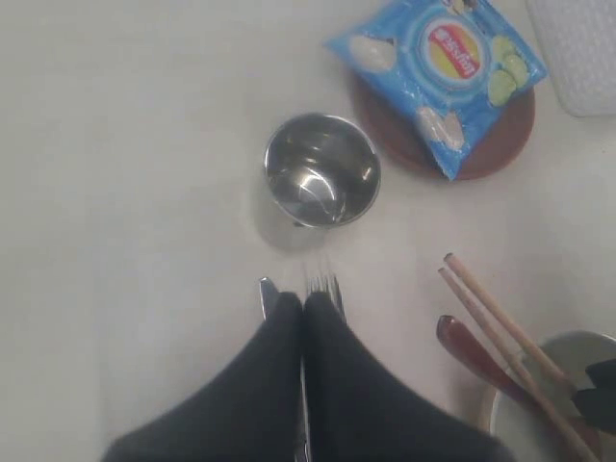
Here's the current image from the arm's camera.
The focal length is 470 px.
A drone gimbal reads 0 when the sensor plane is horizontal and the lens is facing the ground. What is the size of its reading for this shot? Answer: about 19°
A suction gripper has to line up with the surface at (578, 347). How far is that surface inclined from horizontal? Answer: about 59°
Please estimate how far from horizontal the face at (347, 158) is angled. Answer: about 84°
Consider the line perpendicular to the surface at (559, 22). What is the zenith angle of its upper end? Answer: about 87°
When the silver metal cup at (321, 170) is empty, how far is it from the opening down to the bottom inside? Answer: about 7.4 centimetres
